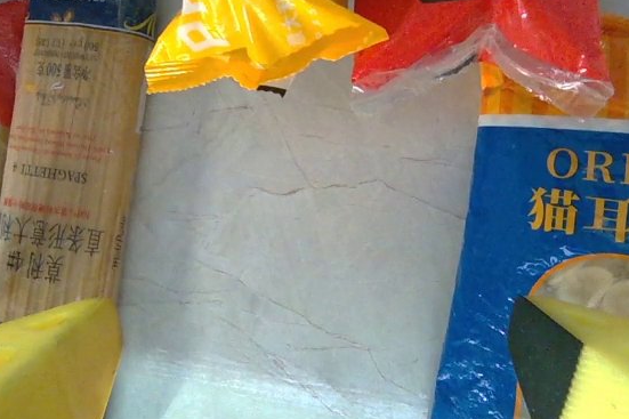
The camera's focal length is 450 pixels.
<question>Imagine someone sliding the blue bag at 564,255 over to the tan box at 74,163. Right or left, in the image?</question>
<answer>left</answer>
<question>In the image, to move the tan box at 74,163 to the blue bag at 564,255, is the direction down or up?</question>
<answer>down</answer>
